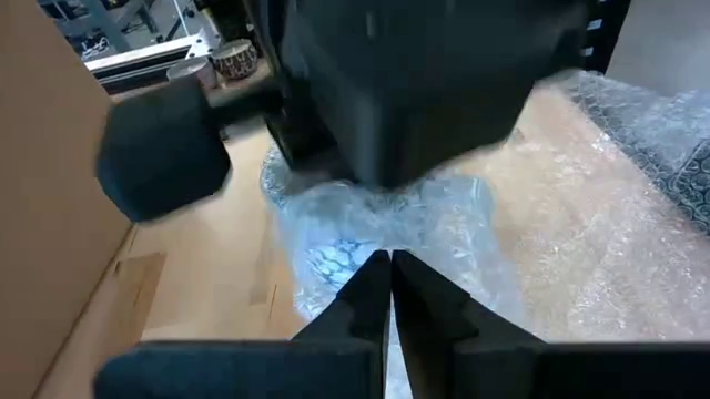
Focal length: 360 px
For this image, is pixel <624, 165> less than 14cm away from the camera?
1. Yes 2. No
2. No

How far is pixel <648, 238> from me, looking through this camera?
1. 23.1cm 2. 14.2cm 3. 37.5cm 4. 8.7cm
1. 23.1cm

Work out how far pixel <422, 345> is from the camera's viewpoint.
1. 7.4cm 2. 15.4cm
1. 7.4cm

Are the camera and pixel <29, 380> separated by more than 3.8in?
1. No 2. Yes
2. Yes

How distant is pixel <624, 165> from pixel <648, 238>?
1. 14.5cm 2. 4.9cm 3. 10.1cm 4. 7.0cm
4. 7.0cm

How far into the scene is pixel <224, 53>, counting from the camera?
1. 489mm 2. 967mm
1. 489mm

